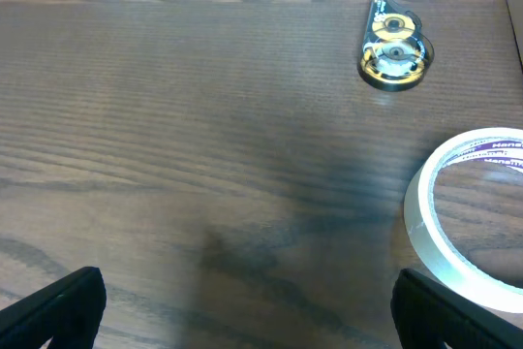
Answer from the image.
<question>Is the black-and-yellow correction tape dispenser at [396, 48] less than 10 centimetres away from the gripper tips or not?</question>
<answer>No.</answer>
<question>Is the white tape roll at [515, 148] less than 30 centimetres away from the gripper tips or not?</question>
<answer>Yes.</answer>
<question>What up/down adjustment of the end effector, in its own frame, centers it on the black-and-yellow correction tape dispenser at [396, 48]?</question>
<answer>5.5 centimetres up.</answer>
